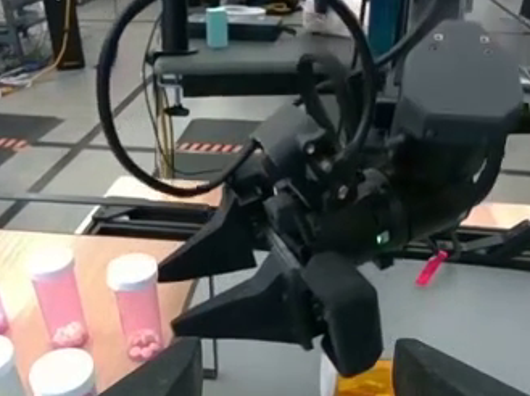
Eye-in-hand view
Would the yellowish bottle at (368, 387) take up more of the picture if it were relocated to the white cap at (63, 369)'s position? Answer: Yes.
If the yellowish bottle at (368, 387) were turned to face away from the white cap at (63, 369), which way would it face in the image, right or left? Answer: Right.
Spin the picture a full turn in its own plane. Which side of the yellowish bottle at (368, 387) is the white cap at (63, 369) on then, left or right? Answer: Left.
If this scene were split into depth-ordered layers for compositing, would the layer for the white cap at (63, 369) sit above the layer for the yellowish bottle at (368, 387)? Answer: Yes.
